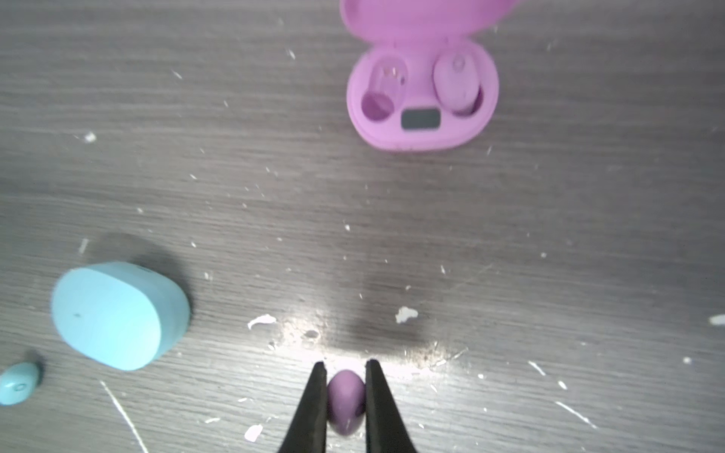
Between the pink earbud seen at (x=346, y=398) and the pink charging case seen at (x=423, y=98), what's the distance? Use cm. Format: JSON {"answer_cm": 10.5}
Between the spot at (x=156, y=433) and the spot at (x=66, y=324), what's the distance? Use cm. Format: JSON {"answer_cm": 7.8}
Between the spot at (x=199, y=239) and the spot at (x=315, y=76), what's the distance? Use cm. Format: JSON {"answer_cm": 9.8}
Between the spot at (x=397, y=51) and the spot at (x=587, y=404), what's the distance? Use cm. Format: JSON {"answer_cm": 17.0}
Camera-to-pink charging case seen at (x=423, y=98) range? Use cm. Format: JSON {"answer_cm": 9.8}
camera to the pink earbud seen at (x=346, y=398) distance pls
Use cm. Format: JSON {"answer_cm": 8.5}
Is the spot at (x=156, y=433) in excess of 7 cm from the lens? Format: JSON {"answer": true}
